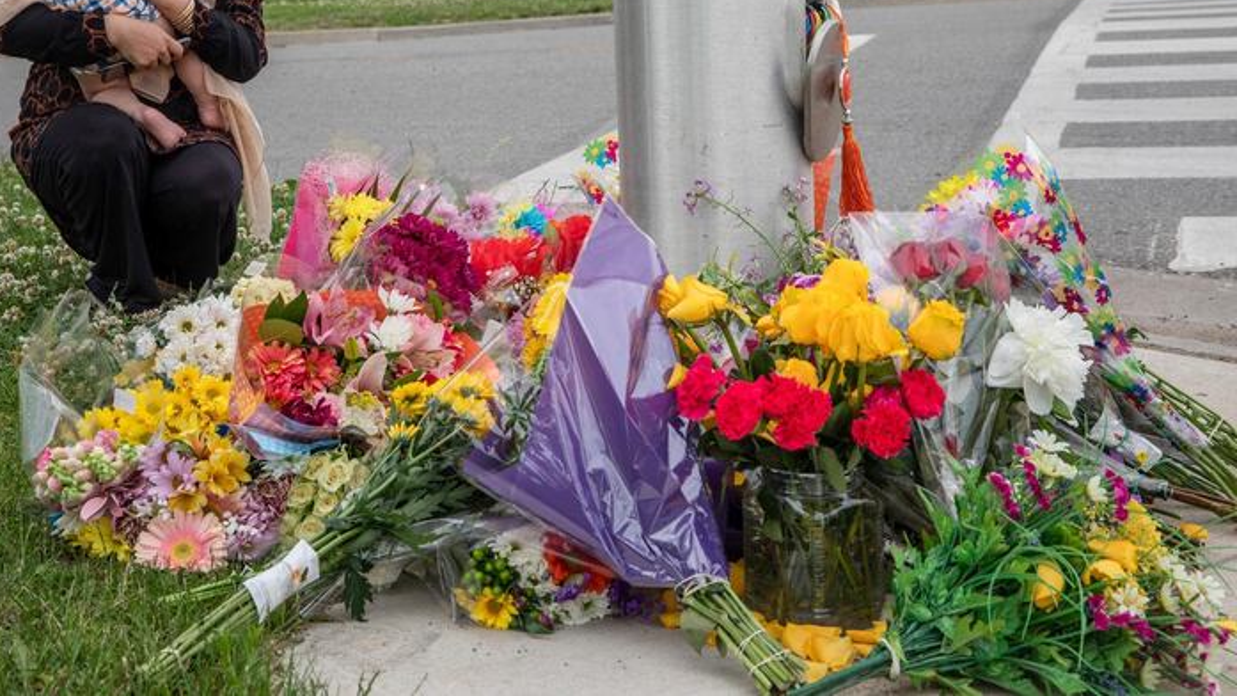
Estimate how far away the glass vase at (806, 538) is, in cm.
256.8
